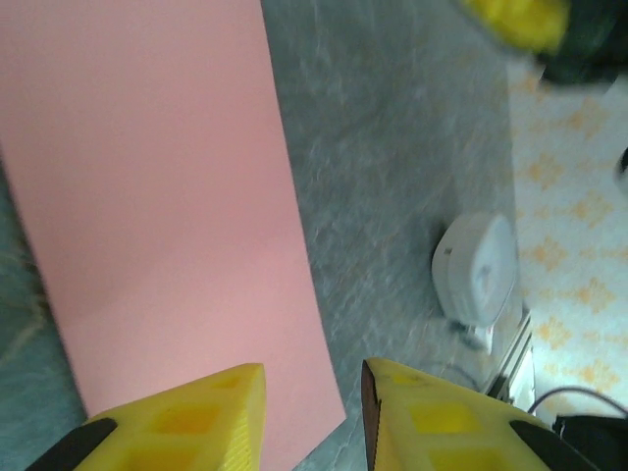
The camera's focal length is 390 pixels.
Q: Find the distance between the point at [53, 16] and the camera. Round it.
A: 12 centimeters.
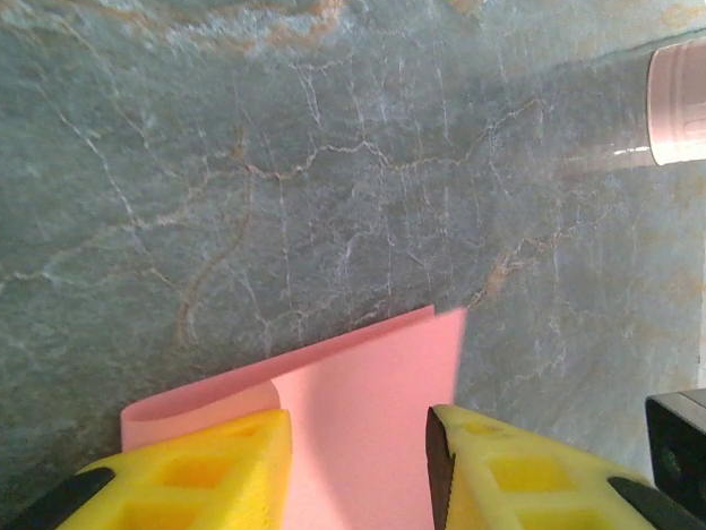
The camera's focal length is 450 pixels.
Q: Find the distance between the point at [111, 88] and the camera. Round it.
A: 8 centimeters.
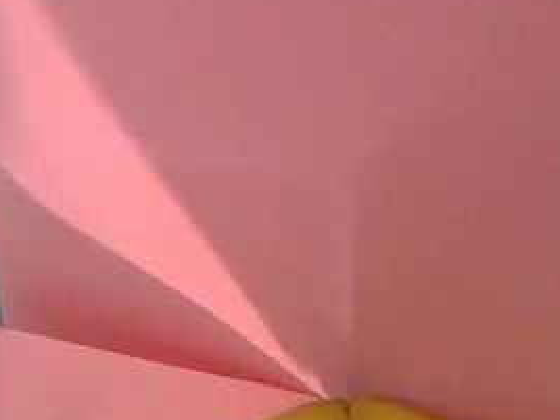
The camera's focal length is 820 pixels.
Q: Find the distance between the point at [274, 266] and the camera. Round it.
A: 10 centimeters.
